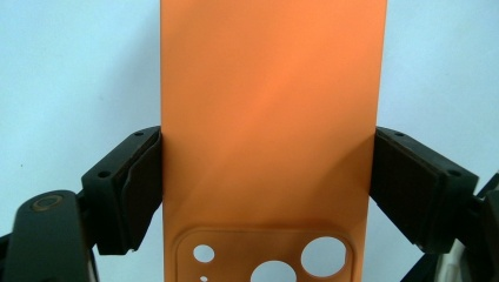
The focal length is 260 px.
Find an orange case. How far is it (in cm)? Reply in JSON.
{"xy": [271, 62], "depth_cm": 8.1}
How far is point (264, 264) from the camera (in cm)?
20.0
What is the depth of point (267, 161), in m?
0.086
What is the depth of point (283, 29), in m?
0.080
